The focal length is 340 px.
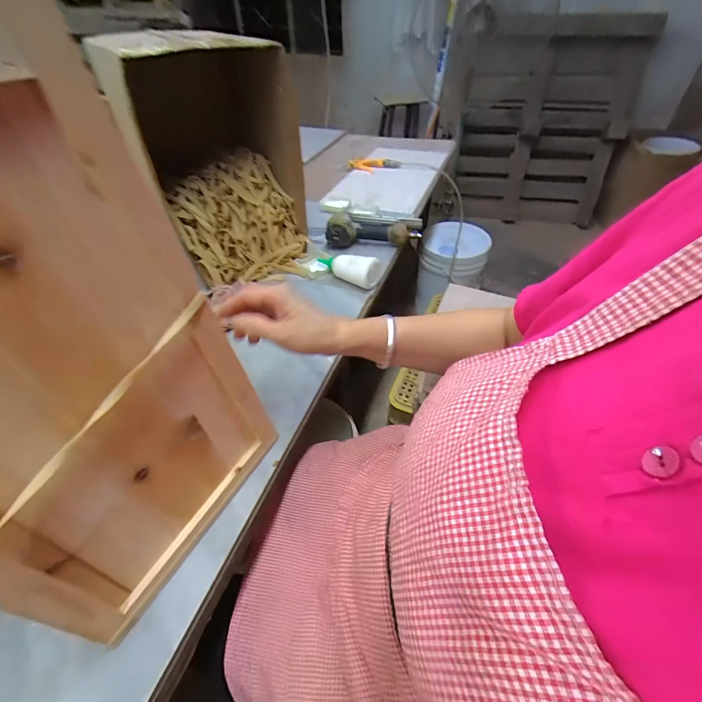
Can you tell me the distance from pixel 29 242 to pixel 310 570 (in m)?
0.450

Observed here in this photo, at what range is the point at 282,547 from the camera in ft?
1.541

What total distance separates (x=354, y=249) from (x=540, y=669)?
2.592ft

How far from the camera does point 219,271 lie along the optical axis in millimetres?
713

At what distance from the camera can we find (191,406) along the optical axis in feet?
1.085

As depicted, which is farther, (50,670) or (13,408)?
(50,670)

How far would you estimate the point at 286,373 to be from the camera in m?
0.559

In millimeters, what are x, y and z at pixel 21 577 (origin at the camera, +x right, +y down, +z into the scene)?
(-230, 158, 235)

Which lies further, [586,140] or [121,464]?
[586,140]

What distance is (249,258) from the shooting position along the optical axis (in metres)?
0.749

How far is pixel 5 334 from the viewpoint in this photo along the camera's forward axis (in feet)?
0.632

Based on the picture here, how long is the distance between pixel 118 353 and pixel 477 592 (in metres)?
0.274

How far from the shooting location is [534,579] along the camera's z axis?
0.137 meters

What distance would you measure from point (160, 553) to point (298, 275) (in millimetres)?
557

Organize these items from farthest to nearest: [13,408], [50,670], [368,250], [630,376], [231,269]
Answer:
[368,250]
[231,269]
[50,670]
[13,408]
[630,376]

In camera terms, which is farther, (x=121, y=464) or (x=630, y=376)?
(x=121, y=464)

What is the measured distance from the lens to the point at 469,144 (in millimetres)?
2104

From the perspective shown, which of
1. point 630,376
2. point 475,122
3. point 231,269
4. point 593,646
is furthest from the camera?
point 475,122

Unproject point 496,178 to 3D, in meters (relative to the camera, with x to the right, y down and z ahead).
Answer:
(0.967, -1.146, 2.241)

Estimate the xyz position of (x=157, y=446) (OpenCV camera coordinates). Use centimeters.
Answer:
(-17.9, 8.9, 31.1)

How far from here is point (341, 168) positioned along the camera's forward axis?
1.250 meters

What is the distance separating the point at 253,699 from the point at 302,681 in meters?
0.068

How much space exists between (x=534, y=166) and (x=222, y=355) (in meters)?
2.482
